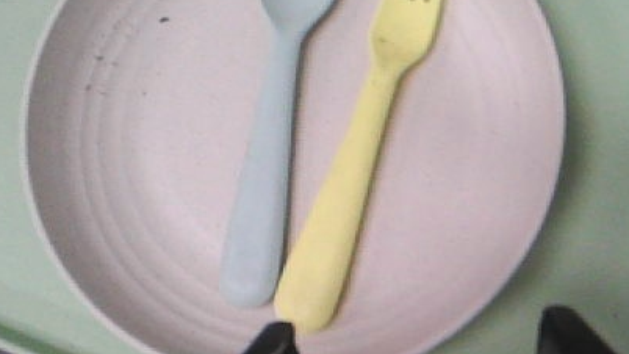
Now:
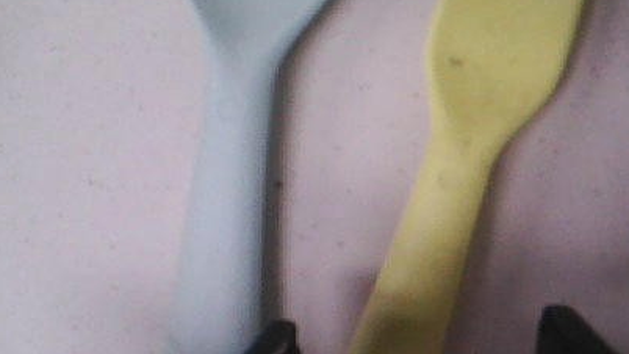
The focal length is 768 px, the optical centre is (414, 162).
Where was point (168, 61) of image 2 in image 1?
[249, 43]
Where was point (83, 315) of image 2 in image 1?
[201, 157]
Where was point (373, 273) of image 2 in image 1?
[342, 136]
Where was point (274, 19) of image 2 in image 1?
[301, 21]
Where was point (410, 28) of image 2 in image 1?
[362, 28]
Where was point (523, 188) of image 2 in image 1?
[413, 98]
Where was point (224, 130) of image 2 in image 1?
[275, 70]
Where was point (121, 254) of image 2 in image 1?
[222, 129]
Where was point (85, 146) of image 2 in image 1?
[207, 81]
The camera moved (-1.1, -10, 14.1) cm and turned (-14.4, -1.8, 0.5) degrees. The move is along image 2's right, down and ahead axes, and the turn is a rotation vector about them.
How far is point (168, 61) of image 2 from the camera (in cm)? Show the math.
In image 1: (249, 43)
Lens distortion: small
With the camera's turn undone = (249, 43) rotated by (14.4, 1.8, -0.5) degrees = (261, -164)
Shift in y = -164 - 61 = -225 px
Pixels from centre = -164 - 162 = -326 px
Depth = (focal length * move down - pixels from centre * move ahead) / shift = (768 * (-10) - (-326) * 14.1) / (-225) = (-7680 - (-4596.6)) / (-225) = -3083.4 / (-225) = 13.7 cm
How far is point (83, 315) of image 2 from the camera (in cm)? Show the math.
In image 1: (201, 157)
Lens distortion: small
With the camera's turn undone = (201, 157) rotated by (14.4, 1.8, -0.5) degrees = (219, -38)
Shift in y = -38 - 315 = -353 px
Pixels from centre = -38 - 162 = -200 px
Depth = (focal length * move down - pixels from centre * move ahead) / shift = (768 * (-10) - (-200) * 14.1) / (-353) = (-7680 - (-2820)) / (-353) = -4860 / (-353) = 13.8 cm
